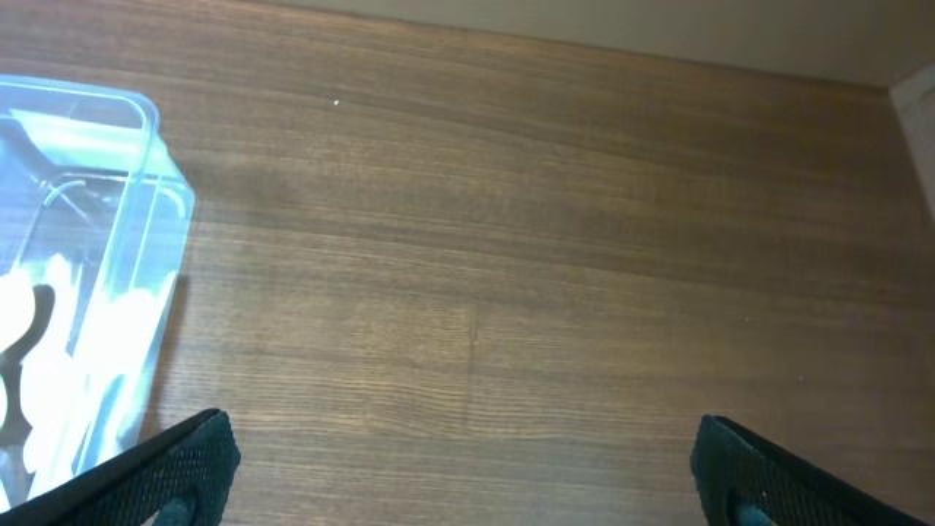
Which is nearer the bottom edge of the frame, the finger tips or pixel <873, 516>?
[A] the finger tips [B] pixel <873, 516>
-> B
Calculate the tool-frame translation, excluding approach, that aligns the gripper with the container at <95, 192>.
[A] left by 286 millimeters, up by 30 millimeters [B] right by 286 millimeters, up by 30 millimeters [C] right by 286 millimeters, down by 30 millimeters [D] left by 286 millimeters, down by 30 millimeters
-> D
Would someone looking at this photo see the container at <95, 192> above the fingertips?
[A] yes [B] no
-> A
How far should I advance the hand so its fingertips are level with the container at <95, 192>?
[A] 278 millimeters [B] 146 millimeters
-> A
